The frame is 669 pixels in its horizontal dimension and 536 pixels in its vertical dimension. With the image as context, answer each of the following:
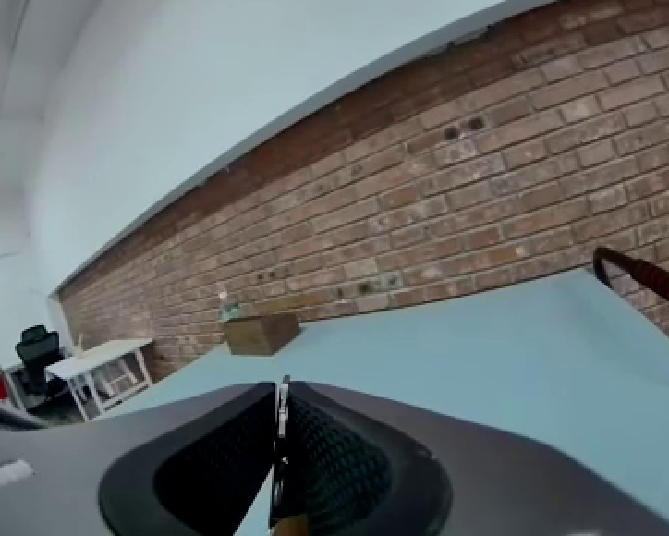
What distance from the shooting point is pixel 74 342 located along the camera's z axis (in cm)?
261.1

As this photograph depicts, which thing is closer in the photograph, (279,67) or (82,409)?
(279,67)

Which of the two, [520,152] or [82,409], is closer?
[520,152]

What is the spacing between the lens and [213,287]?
1175mm

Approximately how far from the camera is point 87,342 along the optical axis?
227.6 cm

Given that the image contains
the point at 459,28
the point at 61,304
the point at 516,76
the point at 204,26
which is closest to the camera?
the point at 459,28

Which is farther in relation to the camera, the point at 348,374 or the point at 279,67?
the point at 279,67

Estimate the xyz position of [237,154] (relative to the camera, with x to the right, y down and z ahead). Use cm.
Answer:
(-33.1, -40.0, 87.8)

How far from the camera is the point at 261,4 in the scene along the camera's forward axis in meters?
0.629

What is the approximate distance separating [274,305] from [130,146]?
103.7 cm

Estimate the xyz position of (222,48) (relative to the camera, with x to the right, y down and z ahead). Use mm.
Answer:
(-349, -741, 720)

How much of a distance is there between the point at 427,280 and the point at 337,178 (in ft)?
1.336

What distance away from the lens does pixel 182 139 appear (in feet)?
2.893

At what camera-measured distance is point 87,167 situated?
4.139 feet

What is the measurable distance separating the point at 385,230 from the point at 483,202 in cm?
28.0

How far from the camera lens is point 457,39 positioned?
596mm

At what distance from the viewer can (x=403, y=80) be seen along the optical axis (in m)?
0.692

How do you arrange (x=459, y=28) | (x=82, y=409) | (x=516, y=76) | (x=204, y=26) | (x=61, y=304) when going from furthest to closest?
(x=61, y=304)
(x=82, y=409)
(x=204, y=26)
(x=516, y=76)
(x=459, y=28)

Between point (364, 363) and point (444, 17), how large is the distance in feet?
2.651

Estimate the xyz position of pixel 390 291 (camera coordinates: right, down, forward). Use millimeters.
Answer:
(173, 71, 862)

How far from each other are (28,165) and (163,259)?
10.222 ft

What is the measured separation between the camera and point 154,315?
145.5cm

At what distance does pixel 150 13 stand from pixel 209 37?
0.536 meters
